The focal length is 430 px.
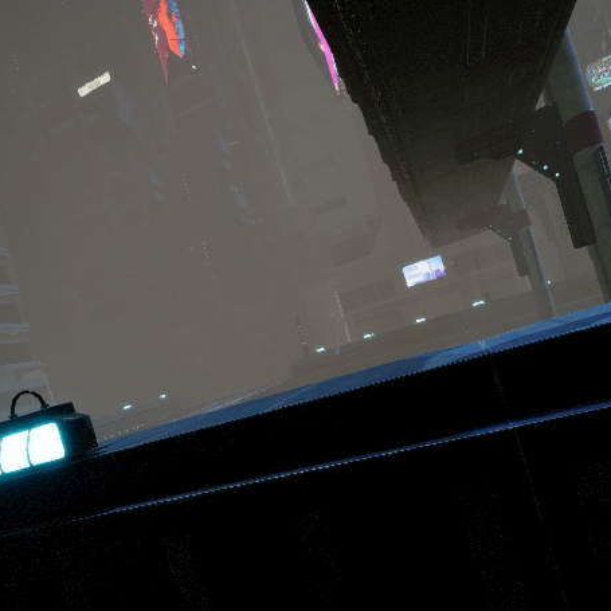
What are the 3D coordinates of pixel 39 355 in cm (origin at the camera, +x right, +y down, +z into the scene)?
(-4230, 843, 7261)

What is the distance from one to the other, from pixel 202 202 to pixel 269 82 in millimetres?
20792

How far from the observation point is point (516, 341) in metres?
2.29

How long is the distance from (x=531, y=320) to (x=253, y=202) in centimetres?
4259

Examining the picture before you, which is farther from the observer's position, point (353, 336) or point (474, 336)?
point (353, 336)

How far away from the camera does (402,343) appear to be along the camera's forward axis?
143 ft

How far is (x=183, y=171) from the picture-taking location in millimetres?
66283

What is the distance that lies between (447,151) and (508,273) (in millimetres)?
42242

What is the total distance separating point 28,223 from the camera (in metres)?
76.0

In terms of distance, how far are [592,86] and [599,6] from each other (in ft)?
71.9

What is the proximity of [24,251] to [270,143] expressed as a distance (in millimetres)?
44960

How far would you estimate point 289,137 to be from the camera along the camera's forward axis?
220 feet

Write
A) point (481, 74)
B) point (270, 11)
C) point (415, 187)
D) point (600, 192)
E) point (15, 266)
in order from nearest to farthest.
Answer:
point (481, 74)
point (600, 192)
point (415, 187)
point (270, 11)
point (15, 266)

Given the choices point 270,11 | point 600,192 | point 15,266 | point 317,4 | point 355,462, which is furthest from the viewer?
point 15,266

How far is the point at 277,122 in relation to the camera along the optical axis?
67620mm

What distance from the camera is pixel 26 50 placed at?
77.8 metres

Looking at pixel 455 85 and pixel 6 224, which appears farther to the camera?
pixel 6 224

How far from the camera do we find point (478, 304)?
4237 cm

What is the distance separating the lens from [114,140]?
228 feet

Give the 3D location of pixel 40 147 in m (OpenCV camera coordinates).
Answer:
(-43.89, -26.06, 79.19)

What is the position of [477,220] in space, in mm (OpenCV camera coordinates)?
(11594, -5545, 28423)

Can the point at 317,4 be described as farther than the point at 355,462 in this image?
Yes

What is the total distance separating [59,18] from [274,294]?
2282 inches
